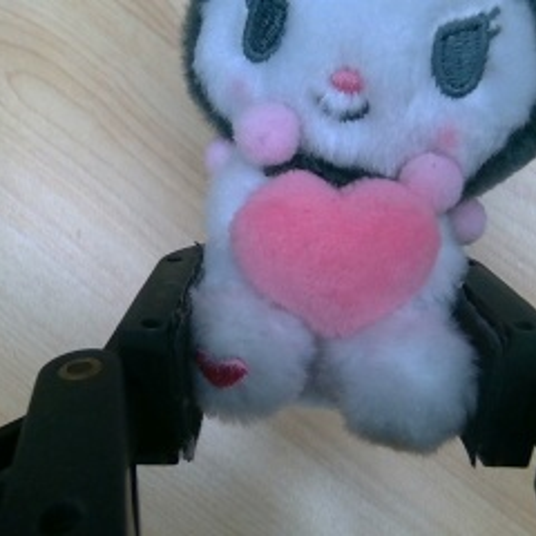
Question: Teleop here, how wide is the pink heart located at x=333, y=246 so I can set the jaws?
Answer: 2.5 centimetres.

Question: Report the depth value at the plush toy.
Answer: 6.2 centimetres.

